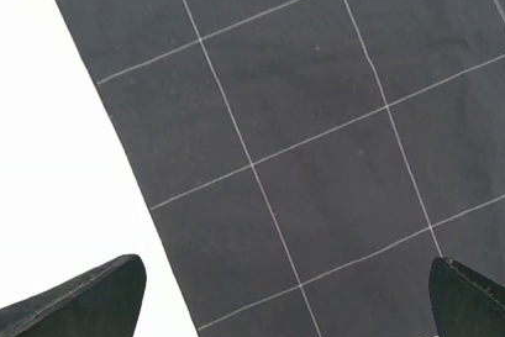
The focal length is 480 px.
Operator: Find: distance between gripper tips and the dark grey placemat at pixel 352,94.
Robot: 19.9 centimeters.
